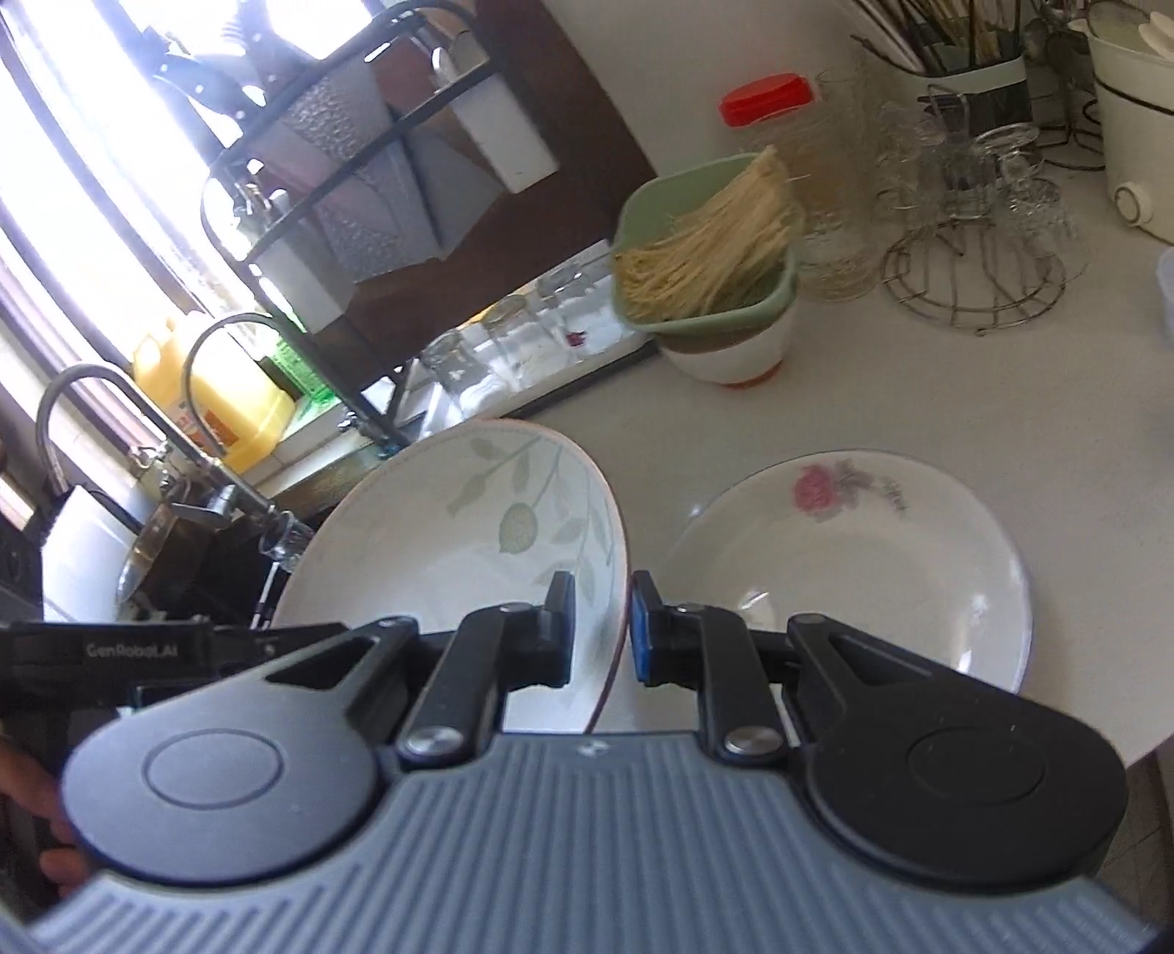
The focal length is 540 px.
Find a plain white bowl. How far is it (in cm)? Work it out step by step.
Pixel: (739, 359)
Edges: (678, 368), (791, 338)
Size in pixels = √((791 - 678)² + (368 - 338)²) = 117 px
Physical size ≈ 8.4 cm
Distance from the camera = focal length · physical size / size in pixels = 540 · 8.4 / 117 = 38.8 cm
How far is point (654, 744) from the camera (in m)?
0.055
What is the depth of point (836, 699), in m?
0.062
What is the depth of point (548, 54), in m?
0.393
